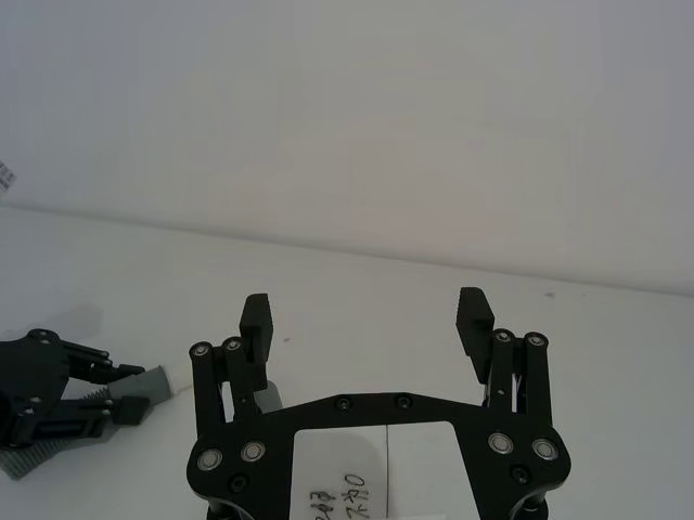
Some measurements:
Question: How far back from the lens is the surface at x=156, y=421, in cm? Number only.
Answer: 28.8

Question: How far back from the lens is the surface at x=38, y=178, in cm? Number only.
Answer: 51.7

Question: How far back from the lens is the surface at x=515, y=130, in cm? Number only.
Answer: 38.8

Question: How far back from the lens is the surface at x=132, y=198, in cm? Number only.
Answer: 51.1

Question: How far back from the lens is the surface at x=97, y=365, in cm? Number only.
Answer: 29.1

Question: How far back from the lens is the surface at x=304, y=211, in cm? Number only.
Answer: 47.7

